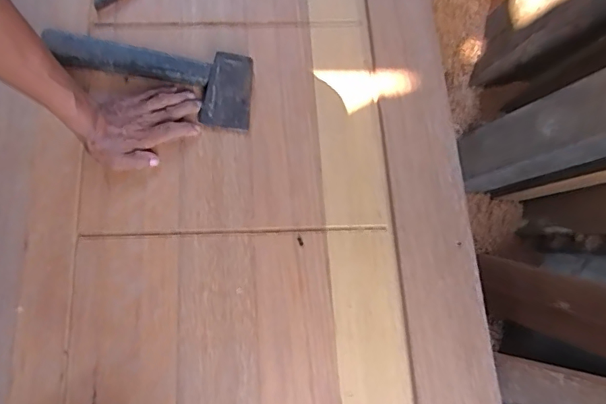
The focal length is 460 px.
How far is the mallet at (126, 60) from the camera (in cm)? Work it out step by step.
Edges: (41, 37), (253, 67)
True span ≈ 32.0 cm
Apparent span = sqrt((253 - 41)^2 + (67 - 37)^2) = 214 px
Distance = focal length * true span / apparent span = 460 * 32.0 / 214 = 68.8 cm
